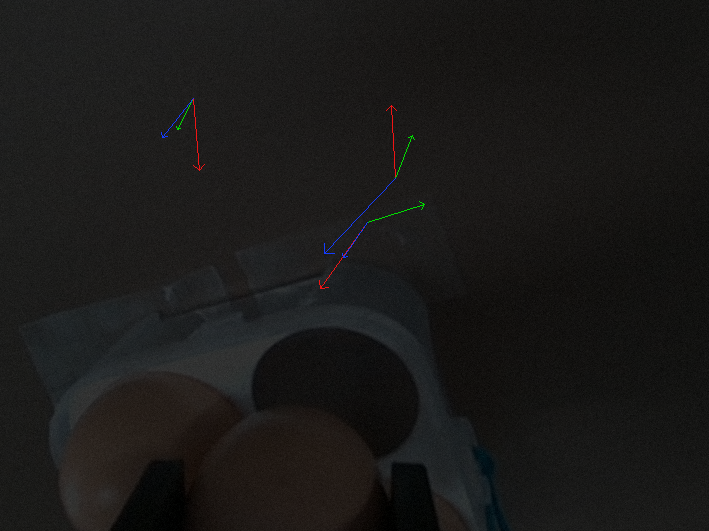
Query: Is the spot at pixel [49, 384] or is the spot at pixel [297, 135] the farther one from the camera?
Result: The spot at pixel [49, 384]
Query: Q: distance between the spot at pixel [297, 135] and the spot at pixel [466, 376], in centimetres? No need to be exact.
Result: 8 centimeters
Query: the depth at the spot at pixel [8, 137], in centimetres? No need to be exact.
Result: 20 centimeters
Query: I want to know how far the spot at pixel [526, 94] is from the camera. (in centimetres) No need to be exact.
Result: 18 centimeters
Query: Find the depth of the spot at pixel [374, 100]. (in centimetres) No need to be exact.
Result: 19 centimeters
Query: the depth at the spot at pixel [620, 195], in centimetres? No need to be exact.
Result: 19 centimeters
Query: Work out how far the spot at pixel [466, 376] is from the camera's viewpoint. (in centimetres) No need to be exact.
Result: 22 centimeters
